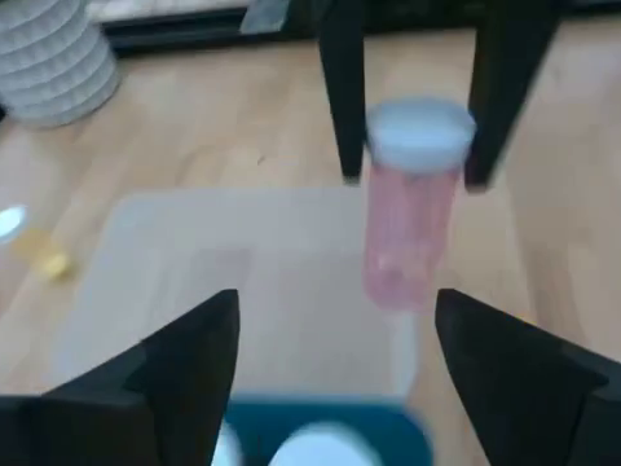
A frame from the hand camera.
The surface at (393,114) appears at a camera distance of 10 cm.
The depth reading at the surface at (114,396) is 6 cm.
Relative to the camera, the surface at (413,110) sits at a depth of 10 cm.
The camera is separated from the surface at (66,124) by 46 cm.
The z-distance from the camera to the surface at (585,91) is 37 cm.
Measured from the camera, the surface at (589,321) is 25 cm away.
